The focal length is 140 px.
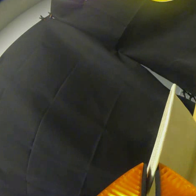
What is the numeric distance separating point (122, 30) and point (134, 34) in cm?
8.7

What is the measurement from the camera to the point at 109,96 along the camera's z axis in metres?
0.833

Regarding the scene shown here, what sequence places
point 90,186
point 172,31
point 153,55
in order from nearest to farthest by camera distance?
point 172,31 → point 90,186 → point 153,55

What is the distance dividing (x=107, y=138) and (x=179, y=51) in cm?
71.6

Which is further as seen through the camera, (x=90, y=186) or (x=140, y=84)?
(x=140, y=84)

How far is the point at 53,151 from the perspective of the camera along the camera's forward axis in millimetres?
700

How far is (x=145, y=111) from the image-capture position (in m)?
0.839

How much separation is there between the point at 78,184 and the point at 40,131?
1.357ft

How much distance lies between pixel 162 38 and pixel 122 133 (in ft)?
2.247

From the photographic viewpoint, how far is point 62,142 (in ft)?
2.385

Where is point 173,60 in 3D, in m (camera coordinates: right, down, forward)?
(0.441, -0.281, 0.724)

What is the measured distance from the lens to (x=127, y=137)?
2.604 ft

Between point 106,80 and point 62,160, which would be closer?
point 62,160

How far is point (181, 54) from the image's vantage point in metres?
0.646

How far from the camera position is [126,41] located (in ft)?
2.630

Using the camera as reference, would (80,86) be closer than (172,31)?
No

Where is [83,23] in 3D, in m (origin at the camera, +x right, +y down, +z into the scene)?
(-0.159, -0.592, 0.835)

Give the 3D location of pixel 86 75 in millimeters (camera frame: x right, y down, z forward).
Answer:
(-75, -152, 835)

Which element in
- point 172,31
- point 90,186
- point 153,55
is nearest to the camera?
point 172,31

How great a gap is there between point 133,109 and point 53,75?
1.848 feet

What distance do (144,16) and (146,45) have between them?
0.756 ft

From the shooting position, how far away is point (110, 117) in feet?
2.648

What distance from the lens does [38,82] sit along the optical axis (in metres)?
0.781
